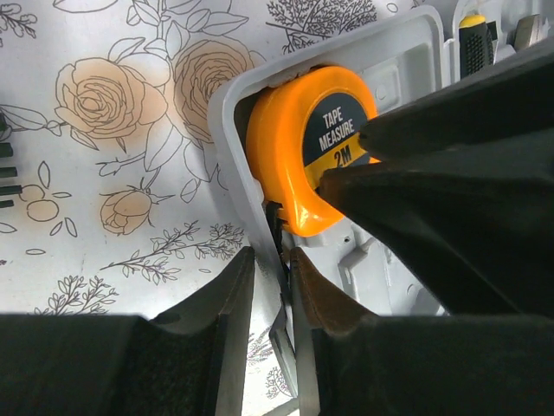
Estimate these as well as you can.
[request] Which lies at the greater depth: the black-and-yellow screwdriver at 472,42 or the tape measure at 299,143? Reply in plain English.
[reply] The black-and-yellow screwdriver, by depth.
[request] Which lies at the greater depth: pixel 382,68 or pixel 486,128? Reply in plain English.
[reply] Pixel 382,68, by depth.
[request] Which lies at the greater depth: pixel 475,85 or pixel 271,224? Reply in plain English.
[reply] Pixel 271,224, by depth.
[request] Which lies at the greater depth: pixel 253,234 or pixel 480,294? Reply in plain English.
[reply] Pixel 253,234, by depth.
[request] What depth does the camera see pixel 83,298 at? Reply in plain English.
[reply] That's 12.6 cm.
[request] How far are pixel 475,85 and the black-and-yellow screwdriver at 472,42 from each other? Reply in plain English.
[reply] approx 10.1 cm
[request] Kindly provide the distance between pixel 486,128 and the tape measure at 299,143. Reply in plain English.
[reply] Looks like 5.5 cm.
